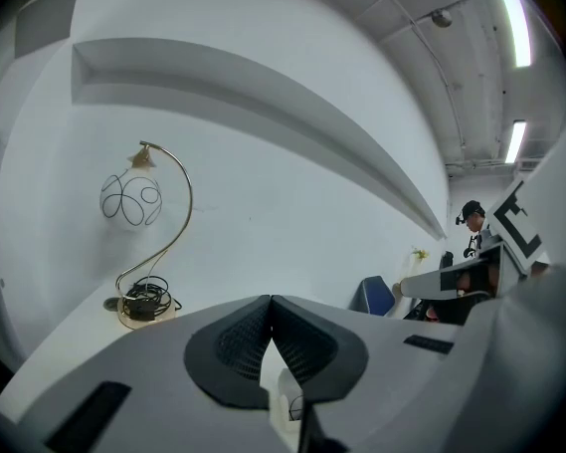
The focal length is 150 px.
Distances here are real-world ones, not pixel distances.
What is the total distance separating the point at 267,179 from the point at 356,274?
2.382ft

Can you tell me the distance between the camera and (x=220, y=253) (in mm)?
445

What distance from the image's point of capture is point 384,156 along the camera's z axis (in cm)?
65.9

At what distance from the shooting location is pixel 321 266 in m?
0.665

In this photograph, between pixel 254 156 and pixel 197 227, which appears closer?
pixel 197 227

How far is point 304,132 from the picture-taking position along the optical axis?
563 millimetres

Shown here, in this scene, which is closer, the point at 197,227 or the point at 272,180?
the point at 197,227

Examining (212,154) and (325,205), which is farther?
(325,205)

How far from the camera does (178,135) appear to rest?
34.9cm

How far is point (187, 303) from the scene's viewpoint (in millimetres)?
394

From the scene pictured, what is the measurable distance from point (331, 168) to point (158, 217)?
27.35 inches

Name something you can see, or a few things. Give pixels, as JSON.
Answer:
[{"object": "glasses", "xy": [295, 408]}, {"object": "person", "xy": [471, 223]}]

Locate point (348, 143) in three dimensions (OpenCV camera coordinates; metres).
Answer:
(0.319, -0.392, 0.638)

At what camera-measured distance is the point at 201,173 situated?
1.304 feet

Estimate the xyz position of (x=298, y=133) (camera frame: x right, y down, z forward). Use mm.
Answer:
(69, -375, 551)

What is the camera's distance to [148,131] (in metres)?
0.301

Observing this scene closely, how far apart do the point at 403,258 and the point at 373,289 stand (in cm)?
67.4

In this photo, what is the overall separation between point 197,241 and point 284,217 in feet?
1.013
